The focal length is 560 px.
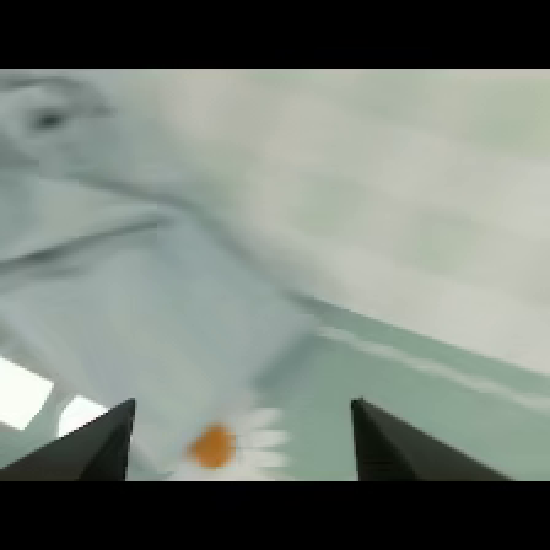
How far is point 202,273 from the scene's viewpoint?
41.7 centimetres

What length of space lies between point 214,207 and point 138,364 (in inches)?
5.58

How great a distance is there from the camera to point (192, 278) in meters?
0.42

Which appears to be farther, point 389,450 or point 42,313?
point 42,313

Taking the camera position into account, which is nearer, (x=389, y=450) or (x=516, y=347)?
(x=389, y=450)

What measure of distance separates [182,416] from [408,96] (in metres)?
0.28

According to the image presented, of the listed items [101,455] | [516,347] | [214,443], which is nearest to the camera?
[101,455]

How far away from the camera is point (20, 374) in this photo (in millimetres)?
499

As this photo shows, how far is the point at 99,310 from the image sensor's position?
45.6 centimetres

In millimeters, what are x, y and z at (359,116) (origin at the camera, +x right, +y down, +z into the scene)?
(75, -118, 350)

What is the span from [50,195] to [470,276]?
0.32m

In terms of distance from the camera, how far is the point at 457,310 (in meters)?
0.35

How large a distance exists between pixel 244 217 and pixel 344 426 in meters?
0.16

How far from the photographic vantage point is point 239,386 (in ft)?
1.39

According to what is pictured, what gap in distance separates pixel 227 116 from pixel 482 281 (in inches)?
7.79

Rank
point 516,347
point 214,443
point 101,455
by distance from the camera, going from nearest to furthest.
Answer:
point 101,455
point 516,347
point 214,443

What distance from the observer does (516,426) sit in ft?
1.15

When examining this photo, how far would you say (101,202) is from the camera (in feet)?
1.44

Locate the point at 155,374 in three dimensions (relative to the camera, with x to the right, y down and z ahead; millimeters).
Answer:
(-66, 54, 447)

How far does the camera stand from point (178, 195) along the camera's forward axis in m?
0.41

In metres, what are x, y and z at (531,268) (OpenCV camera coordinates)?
(0.171, -0.022, 0.330)

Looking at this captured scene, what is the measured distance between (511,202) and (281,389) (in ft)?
0.64

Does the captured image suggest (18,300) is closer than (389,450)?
No
